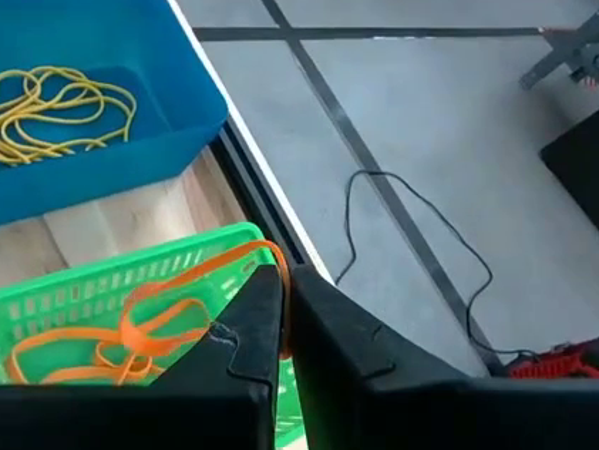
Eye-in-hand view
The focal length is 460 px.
Measured from the camera, is the green basket located at (78, 312) farther than the spot at (205, 29)? Reply YES or NO.
NO
the depth at the spot at (517, 336)? [feet] A rough figure will do.
5
From the viewpoint of this shot, is the spot at (551, 235) under 10 feet away? Reply YES or NO.
YES
Figure out whether the spot at (491, 64) or the spot at (249, 225) is nearer the camera.
spot at (249, 225)
